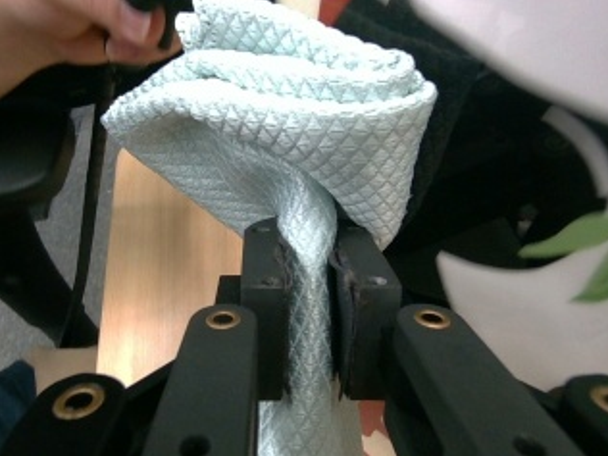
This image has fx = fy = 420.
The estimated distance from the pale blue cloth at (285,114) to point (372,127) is 1.6 cm.
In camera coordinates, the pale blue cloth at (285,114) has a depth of 7.8 cm.
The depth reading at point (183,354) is 6.1 cm.
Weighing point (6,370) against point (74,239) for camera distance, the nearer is point (6,370).
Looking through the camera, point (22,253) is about 33.0 cm away.
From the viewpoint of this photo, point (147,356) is 27.7 cm away.
